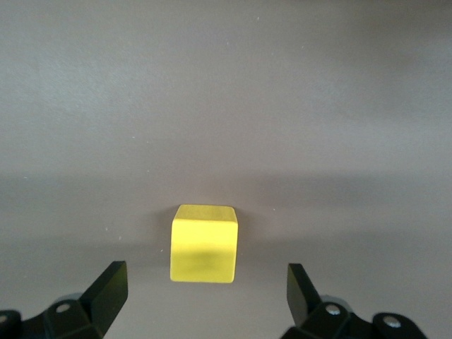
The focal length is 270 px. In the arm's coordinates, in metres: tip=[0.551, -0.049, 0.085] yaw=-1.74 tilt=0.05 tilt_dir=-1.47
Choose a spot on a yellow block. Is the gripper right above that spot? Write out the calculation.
Yellow block: pixel (203, 244)
Going straight down, the gripper lands at: (210, 243)
Gap right in the picture ≈ -0.006 m
Gap up in the picture ≈ -0.001 m
Picture right, in the arm's axes = (cos(yaw), sin(yaw)) = (cos(-1.74), sin(-1.74)) = (-0.168, -0.986)
Picture up, in the arm's axes = (-sin(yaw), cos(yaw)) = (0.986, -0.168)
Move = gap right × picture right + gap up × picture up = -0.006 × (-0.168, -0.986) + (-0.001) × (0.986, -0.168) = (0.000, 0.006) m
New position = tip + move = (0.551, -0.049) + (0.000, 0.006) = (0.551, -0.043) m
Length of the move = √(0.000² + 0.006²) = 0.006 m
Lined up (within 0.02 m)? 0.006 < 0.02, so yes
